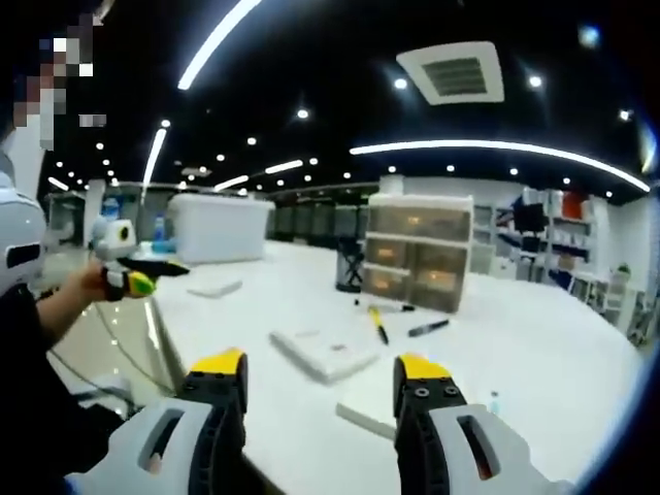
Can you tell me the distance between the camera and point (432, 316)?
1.232 ft

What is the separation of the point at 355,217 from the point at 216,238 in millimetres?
5048

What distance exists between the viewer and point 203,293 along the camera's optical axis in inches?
15.28

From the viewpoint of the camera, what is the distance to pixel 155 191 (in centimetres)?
443.9

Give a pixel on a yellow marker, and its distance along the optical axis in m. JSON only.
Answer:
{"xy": [376, 323], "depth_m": 0.339}

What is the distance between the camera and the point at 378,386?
168 millimetres

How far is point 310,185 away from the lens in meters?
5.515

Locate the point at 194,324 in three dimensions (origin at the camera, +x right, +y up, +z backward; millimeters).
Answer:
(-194, -103, -273)

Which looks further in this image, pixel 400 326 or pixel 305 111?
pixel 305 111

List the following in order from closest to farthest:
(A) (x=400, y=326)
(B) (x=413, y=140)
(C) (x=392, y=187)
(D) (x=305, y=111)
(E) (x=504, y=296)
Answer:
(A) (x=400, y=326)
(E) (x=504, y=296)
(D) (x=305, y=111)
(B) (x=413, y=140)
(C) (x=392, y=187)

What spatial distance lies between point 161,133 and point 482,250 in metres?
5.222

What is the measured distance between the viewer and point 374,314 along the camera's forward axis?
380 millimetres

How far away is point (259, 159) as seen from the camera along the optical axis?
4.860 m

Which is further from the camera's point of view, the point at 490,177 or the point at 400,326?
the point at 490,177

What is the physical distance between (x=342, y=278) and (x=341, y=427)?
0.409 m

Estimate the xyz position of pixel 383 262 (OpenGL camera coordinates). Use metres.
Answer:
(0.126, -0.015, -0.457)

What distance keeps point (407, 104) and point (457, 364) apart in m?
3.344

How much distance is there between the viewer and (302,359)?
215mm

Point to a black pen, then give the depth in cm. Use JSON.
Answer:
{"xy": [428, 328], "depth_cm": 30.7}
